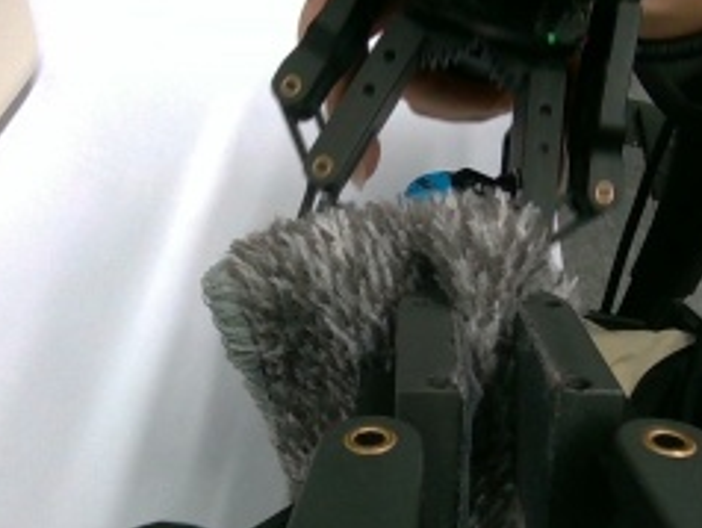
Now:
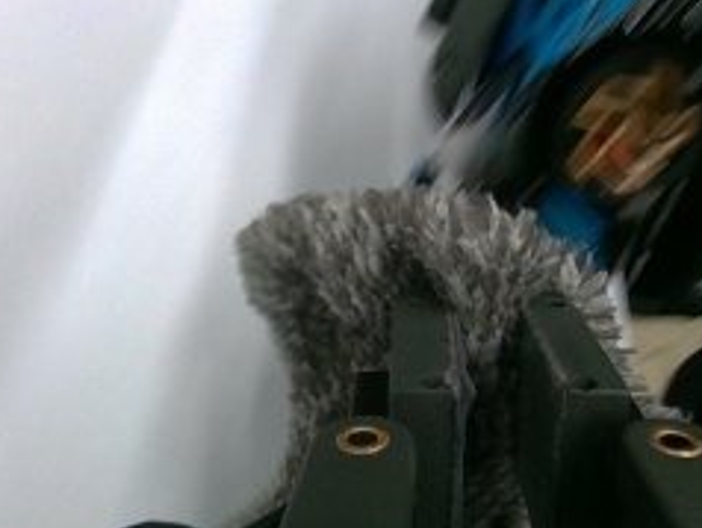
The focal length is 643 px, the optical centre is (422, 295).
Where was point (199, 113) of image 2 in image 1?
[235, 177]
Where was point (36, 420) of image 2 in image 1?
[124, 401]
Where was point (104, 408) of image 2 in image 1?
[170, 393]
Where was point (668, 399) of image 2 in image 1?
[633, 401]
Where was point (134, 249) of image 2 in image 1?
[189, 280]
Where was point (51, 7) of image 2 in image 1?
[124, 100]
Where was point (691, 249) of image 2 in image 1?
[668, 272]
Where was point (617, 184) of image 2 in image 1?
moved
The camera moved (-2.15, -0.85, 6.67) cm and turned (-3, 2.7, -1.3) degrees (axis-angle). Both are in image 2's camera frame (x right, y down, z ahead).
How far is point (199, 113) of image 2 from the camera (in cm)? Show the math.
Match in image 1: (235, 177)
Lens distortion: small
Without the rotation = (235, 177) rotated by (3, -2.7, 1.3) degrees = (203, 135)
Disparity in y = 135 − 113 = 22 px
Pixels from centre = 135 − 295 = -160 px
Depth = (focal length × move down − pixels from centre × move ahead) ÷ disparity = (643 × (-0.85) − (-160) × 6.67) ÷ 22 = (-546.55 − (-1067.2)) ÷ 22 = 520.65 ÷ 22 = 23.7 cm
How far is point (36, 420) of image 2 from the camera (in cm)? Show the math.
Match in image 1: (124, 401)
Lens distortion: small
Without the rotation = (124, 401) rotated by (3, -2.7, 1.3) degrees = (87, 362)
Disparity in y = 362 − 420 = -58 px
Pixels from centre = 362 − 295 = 67 px
Depth = (focal length × move down − pixels from centre × move ahead) ÷ disparity = (643 × (-0.85) − 67 × 6.67) ÷ (-58) = (-546.55 − 446.89) ÷ (-58) = -993.44 ÷ (-58) = 17.1 cm
